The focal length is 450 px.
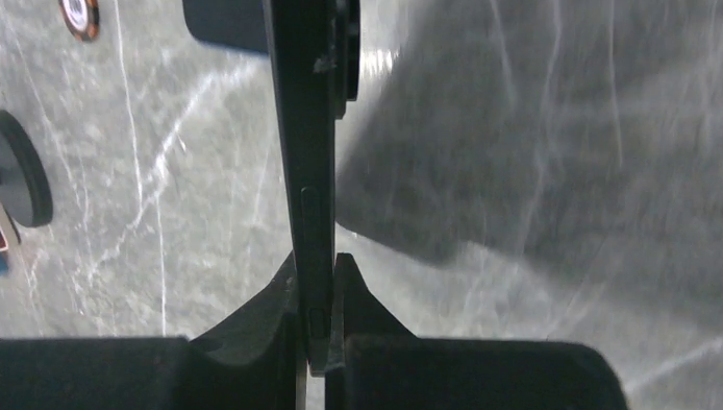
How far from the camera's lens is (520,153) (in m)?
0.133

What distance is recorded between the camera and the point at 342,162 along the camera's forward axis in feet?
0.568

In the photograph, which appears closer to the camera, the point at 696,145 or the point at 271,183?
the point at 696,145

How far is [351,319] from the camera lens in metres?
0.088

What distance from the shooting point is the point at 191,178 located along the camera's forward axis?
239 mm

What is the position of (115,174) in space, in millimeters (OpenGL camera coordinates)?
(-164, 20, -292)

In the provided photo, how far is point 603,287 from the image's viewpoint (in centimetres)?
13.2

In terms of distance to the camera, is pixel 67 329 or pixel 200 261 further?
pixel 67 329

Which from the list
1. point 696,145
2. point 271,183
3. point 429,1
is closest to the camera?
point 696,145

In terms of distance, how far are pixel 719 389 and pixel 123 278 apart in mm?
357

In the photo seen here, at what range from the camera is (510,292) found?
150 mm

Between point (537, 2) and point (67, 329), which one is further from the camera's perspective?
point (67, 329)

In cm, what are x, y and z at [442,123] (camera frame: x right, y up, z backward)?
(2.5, 2.6, -14.4)

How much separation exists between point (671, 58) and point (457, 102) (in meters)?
0.053

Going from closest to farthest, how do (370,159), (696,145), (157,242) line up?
(696,145), (370,159), (157,242)

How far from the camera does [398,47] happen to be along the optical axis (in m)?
0.143

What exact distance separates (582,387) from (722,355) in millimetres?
121

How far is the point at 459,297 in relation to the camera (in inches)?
6.39

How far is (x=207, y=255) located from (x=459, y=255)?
157 millimetres

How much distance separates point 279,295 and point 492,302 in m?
0.084

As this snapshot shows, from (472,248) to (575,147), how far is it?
0.047 m

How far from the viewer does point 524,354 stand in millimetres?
33

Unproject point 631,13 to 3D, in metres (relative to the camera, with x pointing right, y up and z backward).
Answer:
(0.063, 0.044, -0.107)
